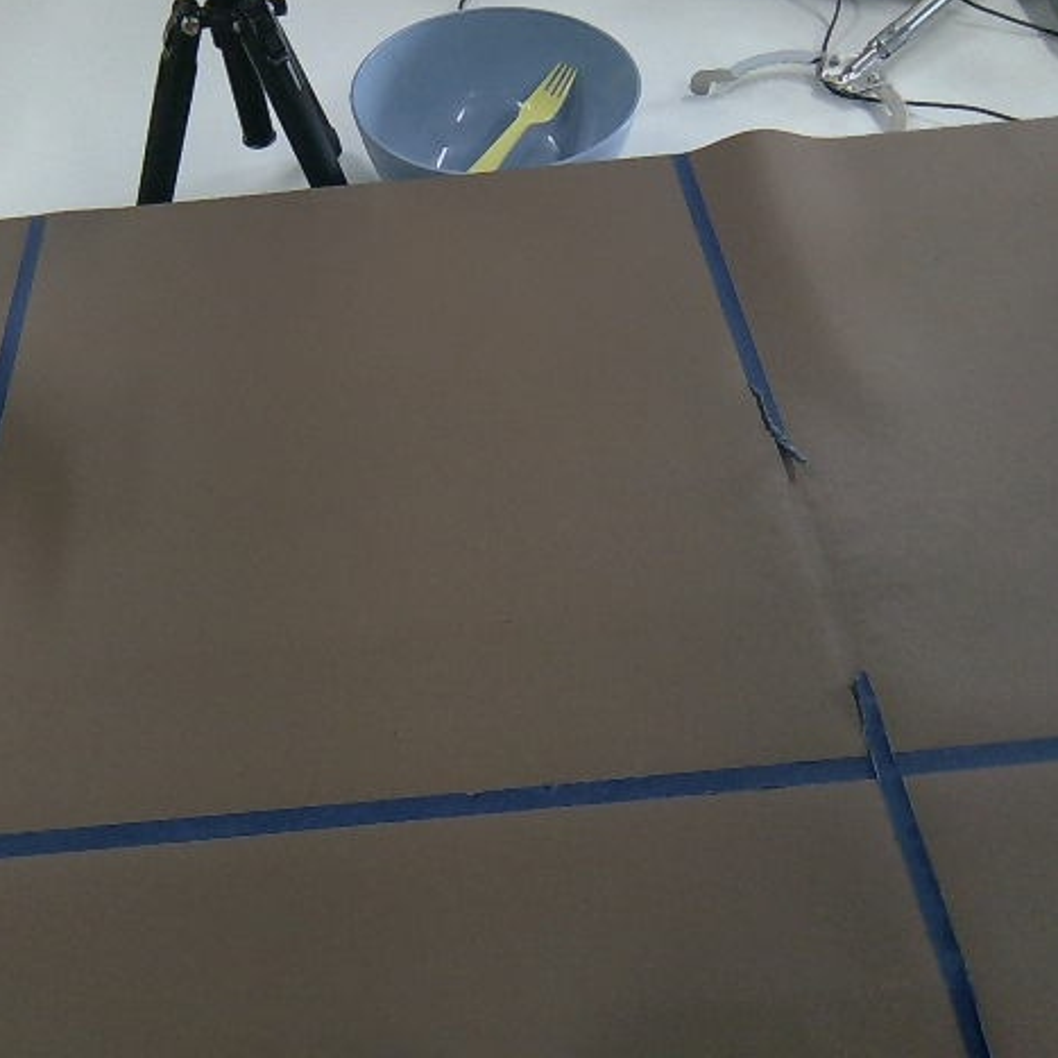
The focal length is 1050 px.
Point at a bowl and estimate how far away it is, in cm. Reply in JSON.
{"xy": [442, 84], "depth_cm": 77.5}
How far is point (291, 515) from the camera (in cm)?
51.1
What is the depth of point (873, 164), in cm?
63.2
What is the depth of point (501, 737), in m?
0.44
